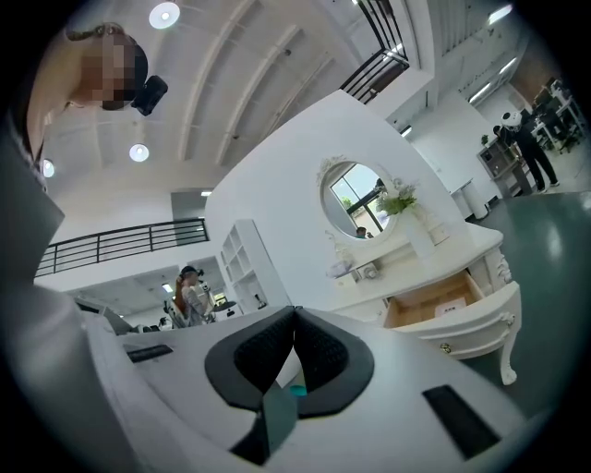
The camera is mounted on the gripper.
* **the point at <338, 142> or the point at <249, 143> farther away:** point at <249, 143>
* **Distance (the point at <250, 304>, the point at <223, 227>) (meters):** 1.6
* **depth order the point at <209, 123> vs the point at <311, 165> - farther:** point at <209, 123>
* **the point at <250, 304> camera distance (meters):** 2.0
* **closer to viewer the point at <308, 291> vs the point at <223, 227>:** point at <308, 291>
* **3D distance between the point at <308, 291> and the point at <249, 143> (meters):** 5.7
